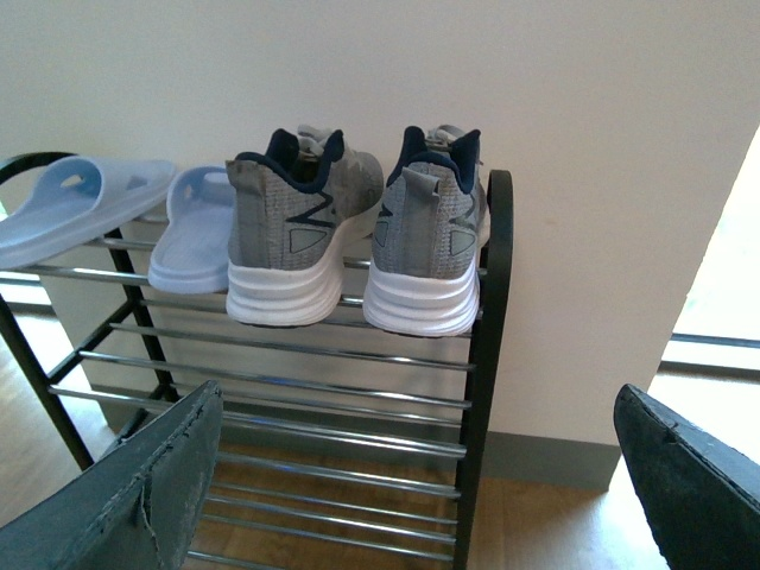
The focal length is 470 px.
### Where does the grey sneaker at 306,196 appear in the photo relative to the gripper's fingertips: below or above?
Above.

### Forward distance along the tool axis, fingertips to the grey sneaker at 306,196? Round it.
23 centimeters.

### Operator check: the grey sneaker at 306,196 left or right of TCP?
Left.

